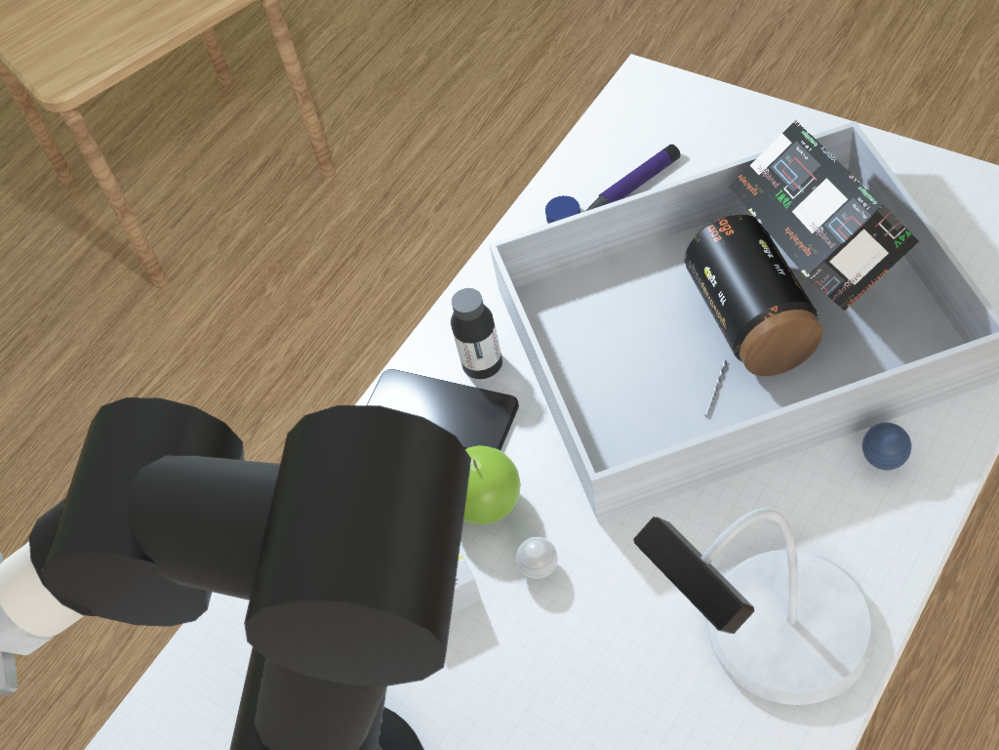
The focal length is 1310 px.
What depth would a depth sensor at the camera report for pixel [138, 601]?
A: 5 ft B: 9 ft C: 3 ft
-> C
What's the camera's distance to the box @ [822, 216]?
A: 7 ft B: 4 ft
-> B
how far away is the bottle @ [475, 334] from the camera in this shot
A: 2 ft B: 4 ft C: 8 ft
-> B
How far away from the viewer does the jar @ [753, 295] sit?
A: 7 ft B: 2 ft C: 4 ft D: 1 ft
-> C
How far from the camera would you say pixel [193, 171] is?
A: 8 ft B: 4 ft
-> A
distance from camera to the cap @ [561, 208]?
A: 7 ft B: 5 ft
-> B
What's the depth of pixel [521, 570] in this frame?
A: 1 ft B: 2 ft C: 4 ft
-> C
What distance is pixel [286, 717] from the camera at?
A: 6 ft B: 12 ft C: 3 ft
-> C
